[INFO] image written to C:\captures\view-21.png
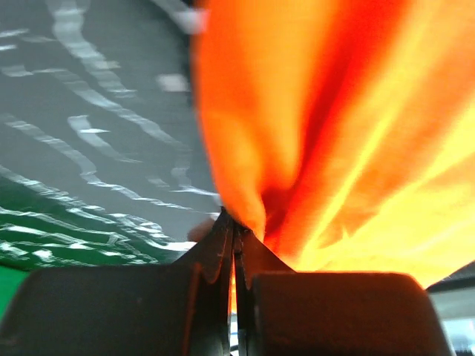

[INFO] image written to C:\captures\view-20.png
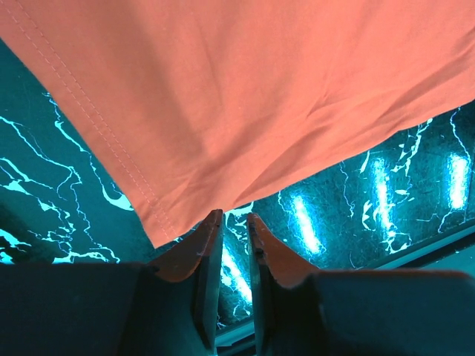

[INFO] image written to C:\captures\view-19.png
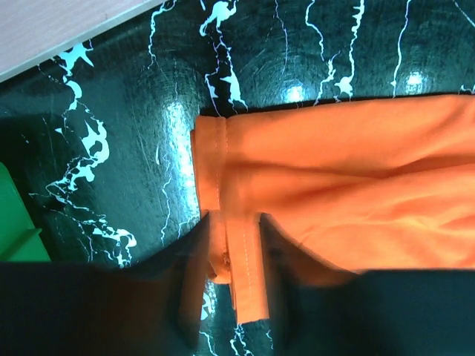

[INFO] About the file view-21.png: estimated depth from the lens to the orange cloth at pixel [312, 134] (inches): 4
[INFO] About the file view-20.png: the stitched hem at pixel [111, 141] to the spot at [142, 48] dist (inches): 2
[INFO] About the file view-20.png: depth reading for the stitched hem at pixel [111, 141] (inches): 7
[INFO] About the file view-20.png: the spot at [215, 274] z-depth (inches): 4
